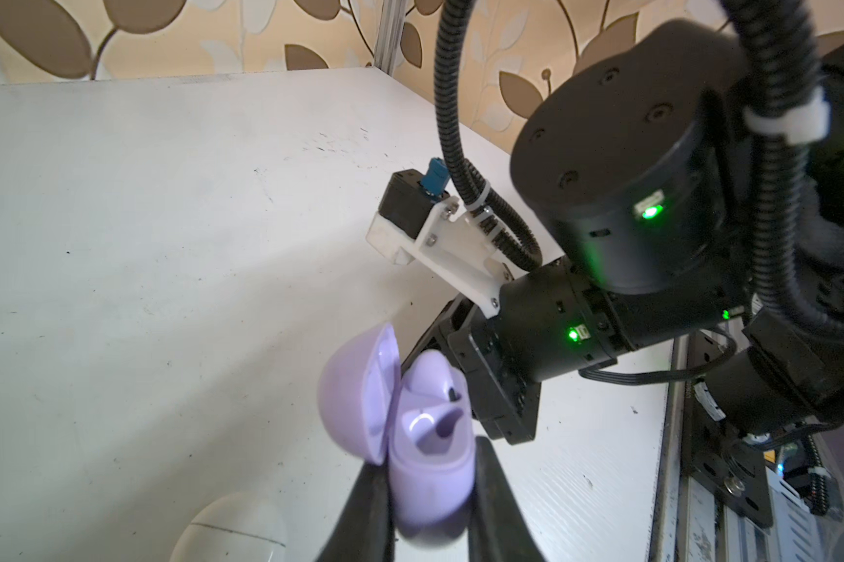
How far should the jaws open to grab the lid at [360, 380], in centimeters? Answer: 1.9
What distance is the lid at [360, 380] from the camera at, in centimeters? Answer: 7.8
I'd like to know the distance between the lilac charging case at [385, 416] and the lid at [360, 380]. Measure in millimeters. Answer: 12
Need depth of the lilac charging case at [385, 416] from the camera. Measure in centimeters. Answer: 8.3
